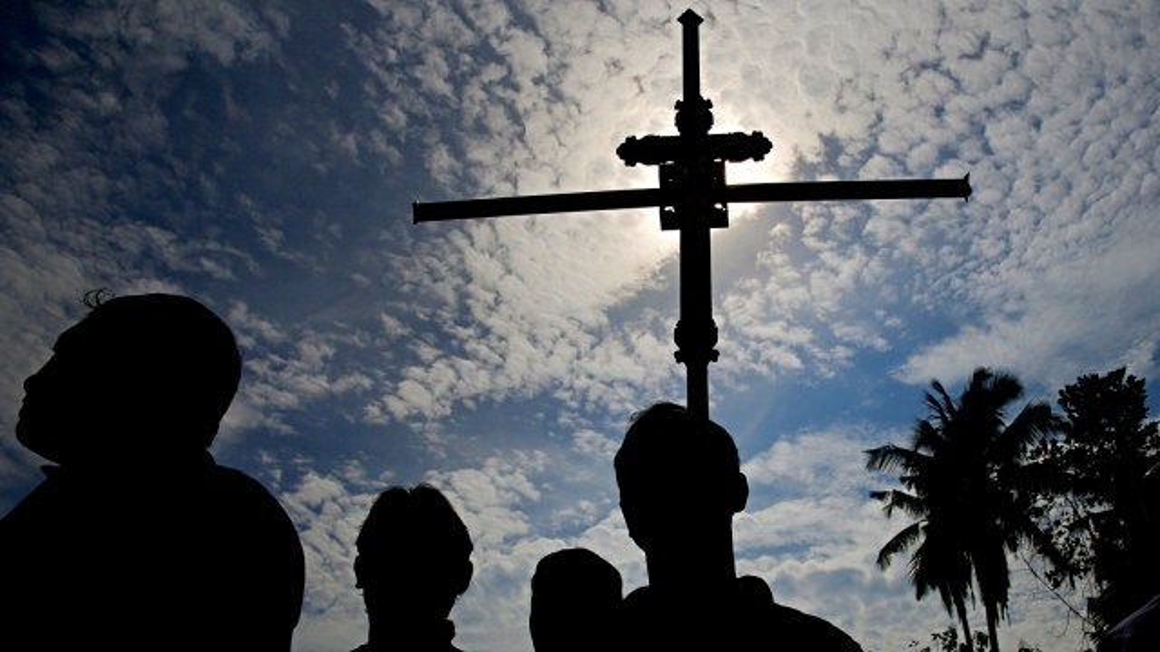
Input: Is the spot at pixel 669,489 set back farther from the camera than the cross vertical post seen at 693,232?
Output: No.
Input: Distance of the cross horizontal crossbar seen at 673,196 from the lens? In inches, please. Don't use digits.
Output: Fifty-nine inches.
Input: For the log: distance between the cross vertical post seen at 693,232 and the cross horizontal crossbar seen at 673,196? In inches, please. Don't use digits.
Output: Three inches.
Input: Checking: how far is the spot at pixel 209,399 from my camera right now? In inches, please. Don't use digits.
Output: Twenty-four inches.
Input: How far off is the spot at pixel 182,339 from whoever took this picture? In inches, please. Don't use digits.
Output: Twenty-four inches.
